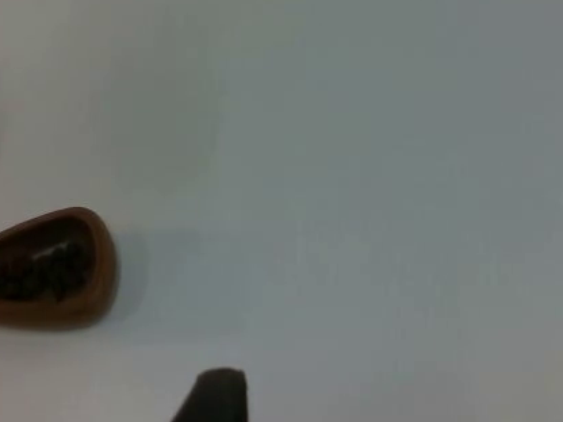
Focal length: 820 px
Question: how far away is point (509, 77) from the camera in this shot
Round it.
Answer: 57 cm.

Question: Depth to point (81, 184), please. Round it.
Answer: 53 cm.

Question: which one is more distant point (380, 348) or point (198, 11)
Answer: Point (198, 11).

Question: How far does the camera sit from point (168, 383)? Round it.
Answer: 44 cm.

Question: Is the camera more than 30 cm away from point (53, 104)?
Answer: Yes.

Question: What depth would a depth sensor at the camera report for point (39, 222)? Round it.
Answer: 48 cm.

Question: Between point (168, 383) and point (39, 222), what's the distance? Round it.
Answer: 13 cm.

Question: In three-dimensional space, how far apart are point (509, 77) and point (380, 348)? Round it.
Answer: 23 cm.

